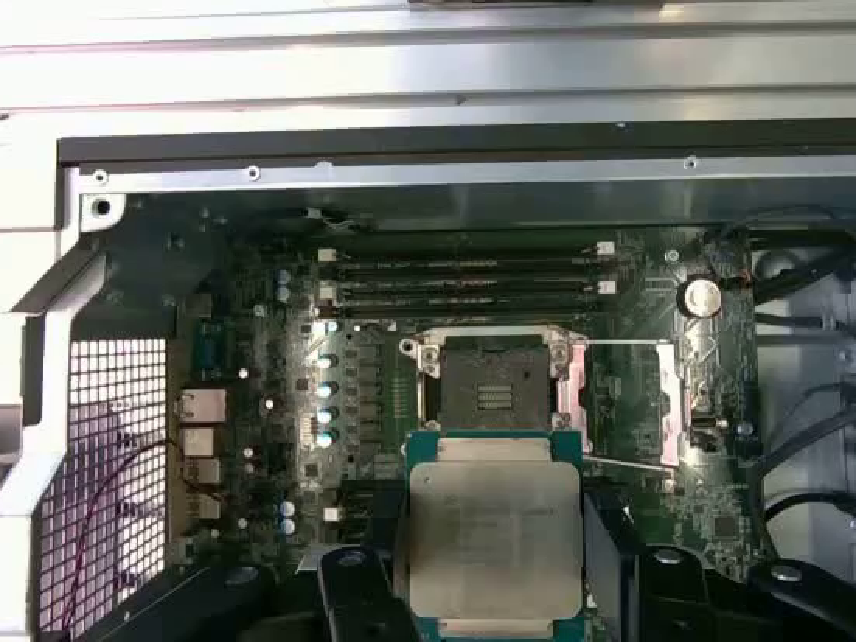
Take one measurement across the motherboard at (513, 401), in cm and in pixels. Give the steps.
True span: about 30.2 cm
Edges: (180, 400), (756, 402)
Span in pixels = sqrt((756 - 180)^2 + (402 - 400)^2) = 576 px
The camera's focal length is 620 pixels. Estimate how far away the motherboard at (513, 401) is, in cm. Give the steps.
Distance from the camera = focal length * true span / span in pixels = 620 * 30.2 / 576 = 32.5 cm
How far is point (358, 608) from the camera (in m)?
0.09
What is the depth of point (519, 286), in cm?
33.8
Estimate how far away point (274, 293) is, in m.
0.34
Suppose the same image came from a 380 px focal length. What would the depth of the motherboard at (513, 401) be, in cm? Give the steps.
Distance from the camera = focal length * true span / span in pixels = 380 * 30.2 / 576 = 19.9 cm
